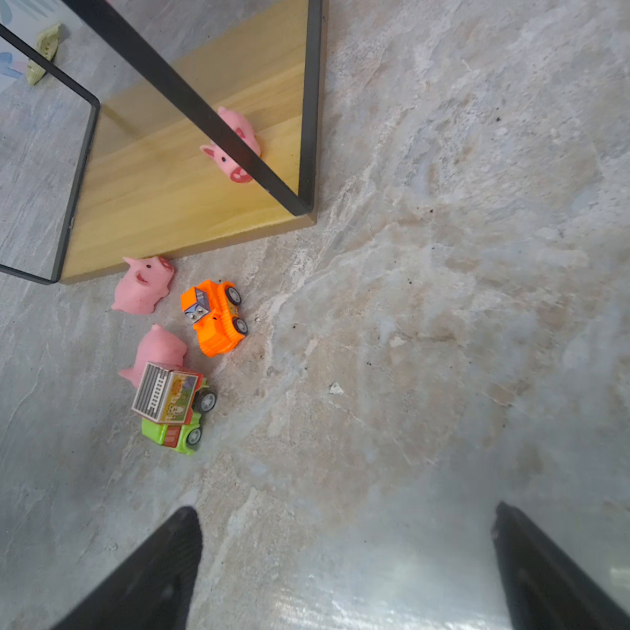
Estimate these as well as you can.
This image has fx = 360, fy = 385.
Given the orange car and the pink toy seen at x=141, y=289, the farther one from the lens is the pink toy.
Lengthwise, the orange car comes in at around 1.8 inches.
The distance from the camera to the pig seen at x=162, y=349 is 9.6 inches.
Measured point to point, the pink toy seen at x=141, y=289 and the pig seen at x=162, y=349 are 2.2 inches apart.
